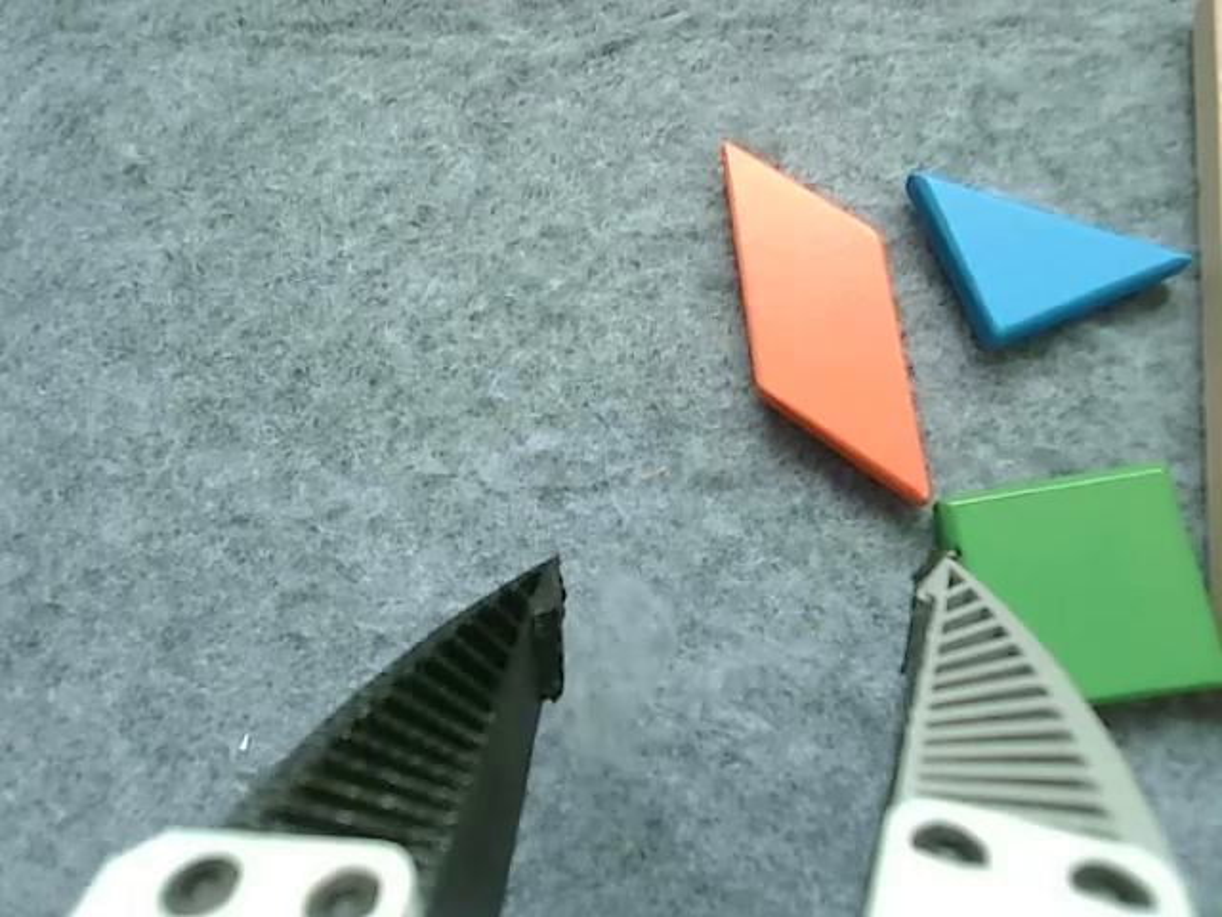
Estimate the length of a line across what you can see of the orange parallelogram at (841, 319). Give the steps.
True size ≈ 2.5 cm
Edges: (749, 338), (895, 309)
Size in the image = √((895 − 749)² + (338 − 309)²) = 149 px
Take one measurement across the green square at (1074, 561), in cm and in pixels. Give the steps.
True size ≈ 3.4 cm
Edges: (1060, 478), (1098, 702)
Size in the image = √((1098 − 1060)² + (702 − 478)²) = 227 px
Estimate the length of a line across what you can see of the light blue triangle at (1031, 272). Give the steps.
True size ≈ 2.3 cm
Edges: (1010, 342), (1050, 212)
Size in the image = √((1050 − 1010)² + (342 − 212)²) = 136 px
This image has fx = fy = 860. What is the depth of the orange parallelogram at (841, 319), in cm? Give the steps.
Depth = focal length × true size / size in the image = 860 × 2.5 / 149 = 14.4 cm
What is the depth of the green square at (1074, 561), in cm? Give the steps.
Depth = focal length × true size / size in the image = 860 × 3.4 / 227 = 12.9 cm
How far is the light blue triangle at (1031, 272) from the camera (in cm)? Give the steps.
Depth = focal length × true size / size in the image = 860 × 2.3 / 136 = 14.5 cm
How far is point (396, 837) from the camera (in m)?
0.081
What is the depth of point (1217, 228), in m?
0.142
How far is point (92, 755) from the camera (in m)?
0.168
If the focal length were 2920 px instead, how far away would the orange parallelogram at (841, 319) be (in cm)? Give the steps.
Depth = focal length × true size / size in the image = 2920 × 2.5 / 149 = 49.0 cm
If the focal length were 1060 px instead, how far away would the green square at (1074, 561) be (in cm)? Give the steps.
Depth = focal length × true size / size in the image = 1060 × 3.4 / 227 = 15.9 cm
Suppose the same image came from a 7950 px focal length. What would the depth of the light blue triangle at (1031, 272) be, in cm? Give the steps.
Depth = focal length × true size / size in the image = 7950 × 2.3 / 136 = 134.4 cm
